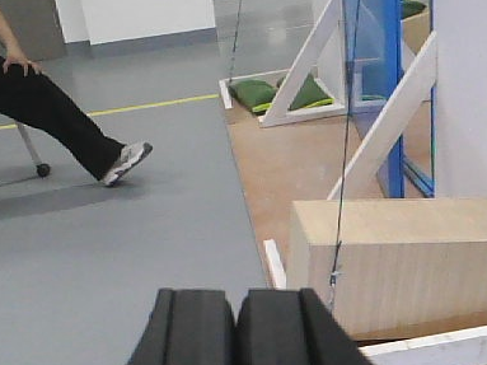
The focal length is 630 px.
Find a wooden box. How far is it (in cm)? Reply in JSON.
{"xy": [426, 265], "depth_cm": 132.1}
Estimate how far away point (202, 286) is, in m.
1.84
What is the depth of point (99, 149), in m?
2.46
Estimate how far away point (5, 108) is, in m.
2.36
